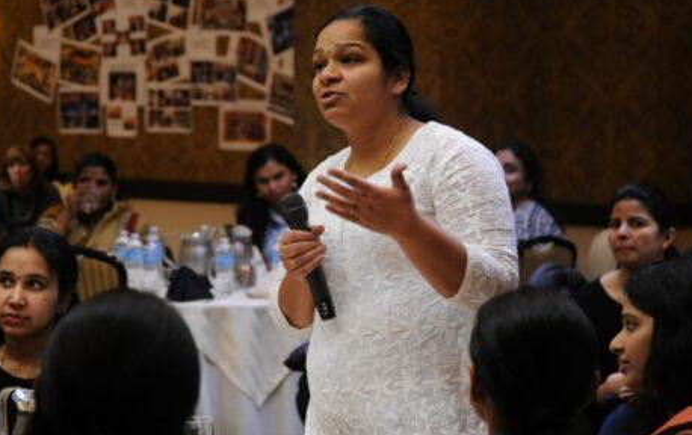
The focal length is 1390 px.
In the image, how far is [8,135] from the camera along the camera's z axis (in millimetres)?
10868

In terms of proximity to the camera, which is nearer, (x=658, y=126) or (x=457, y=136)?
(x=457, y=136)

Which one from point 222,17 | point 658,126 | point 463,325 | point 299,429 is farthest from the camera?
point 222,17

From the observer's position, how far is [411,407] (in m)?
2.71

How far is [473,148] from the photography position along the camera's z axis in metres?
2.69

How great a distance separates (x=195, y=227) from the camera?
9429 mm

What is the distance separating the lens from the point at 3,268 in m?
3.48

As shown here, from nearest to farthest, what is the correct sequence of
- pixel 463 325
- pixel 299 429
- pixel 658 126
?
1. pixel 463 325
2. pixel 299 429
3. pixel 658 126

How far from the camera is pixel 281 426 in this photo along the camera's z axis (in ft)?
18.0

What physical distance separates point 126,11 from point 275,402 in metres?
5.02

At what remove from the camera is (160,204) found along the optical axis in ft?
31.9

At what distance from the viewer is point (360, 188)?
7.90 ft

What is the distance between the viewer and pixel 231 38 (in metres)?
9.22

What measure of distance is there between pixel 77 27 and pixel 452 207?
7.96 m

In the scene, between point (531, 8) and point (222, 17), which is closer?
point (531, 8)

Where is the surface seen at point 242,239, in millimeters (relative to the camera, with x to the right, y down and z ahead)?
(-464, 98, 6224)

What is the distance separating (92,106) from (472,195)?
781 centimetres

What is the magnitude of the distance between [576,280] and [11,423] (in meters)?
2.65

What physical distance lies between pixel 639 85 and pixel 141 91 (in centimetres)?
394

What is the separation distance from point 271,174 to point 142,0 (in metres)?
3.45

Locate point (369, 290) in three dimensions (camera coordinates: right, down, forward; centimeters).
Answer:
(5, 14, 274)

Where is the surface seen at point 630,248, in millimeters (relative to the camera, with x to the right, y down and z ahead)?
(965, 105, 4733)

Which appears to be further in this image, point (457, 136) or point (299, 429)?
point (299, 429)
